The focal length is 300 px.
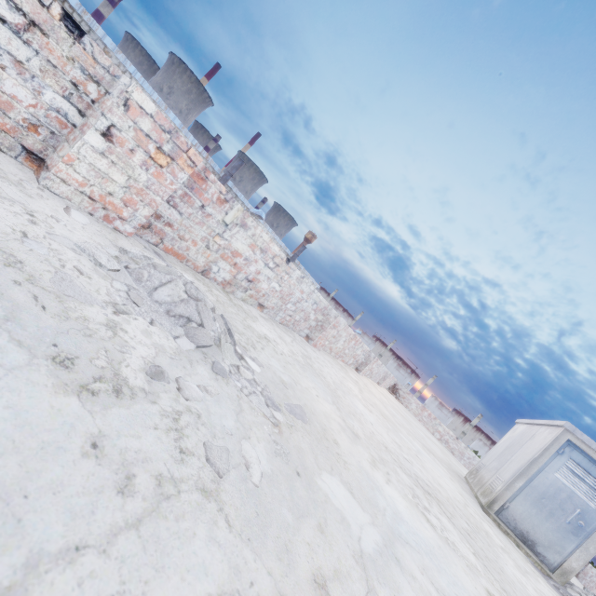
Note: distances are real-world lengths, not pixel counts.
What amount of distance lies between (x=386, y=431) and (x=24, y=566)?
4.47 metres

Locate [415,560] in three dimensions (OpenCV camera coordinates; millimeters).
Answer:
(623, 1387, 1576)

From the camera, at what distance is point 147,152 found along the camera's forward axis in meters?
1.94

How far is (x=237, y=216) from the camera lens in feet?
9.73

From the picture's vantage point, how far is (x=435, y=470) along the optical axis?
5.05m

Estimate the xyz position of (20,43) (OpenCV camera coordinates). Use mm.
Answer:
(-1379, -1268, 1483)

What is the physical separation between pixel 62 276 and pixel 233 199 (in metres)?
1.88

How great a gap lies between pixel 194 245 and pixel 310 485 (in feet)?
7.48

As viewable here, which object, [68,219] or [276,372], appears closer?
[68,219]

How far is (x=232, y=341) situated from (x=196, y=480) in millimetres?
1161

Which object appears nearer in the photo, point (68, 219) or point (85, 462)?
point (85, 462)

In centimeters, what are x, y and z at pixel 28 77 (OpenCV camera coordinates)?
(-142, -116, 157)

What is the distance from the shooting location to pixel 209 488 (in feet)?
2.86

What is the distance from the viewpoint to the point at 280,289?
4.20 meters

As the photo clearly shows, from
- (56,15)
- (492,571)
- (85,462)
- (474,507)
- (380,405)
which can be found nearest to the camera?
(85,462)

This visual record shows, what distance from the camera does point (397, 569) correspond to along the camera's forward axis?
1.34 m

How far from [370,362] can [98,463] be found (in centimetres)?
933

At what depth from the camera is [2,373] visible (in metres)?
0.67

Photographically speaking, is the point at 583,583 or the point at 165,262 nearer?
the point at 165,262

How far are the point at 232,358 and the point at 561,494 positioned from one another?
6970 millimetres

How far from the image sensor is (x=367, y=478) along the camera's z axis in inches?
80.0

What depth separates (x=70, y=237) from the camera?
4.87 ft

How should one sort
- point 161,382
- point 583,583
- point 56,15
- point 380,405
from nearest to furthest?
1. point 161,382
2. point 56,15
3. point 380,405
4. point 583,583
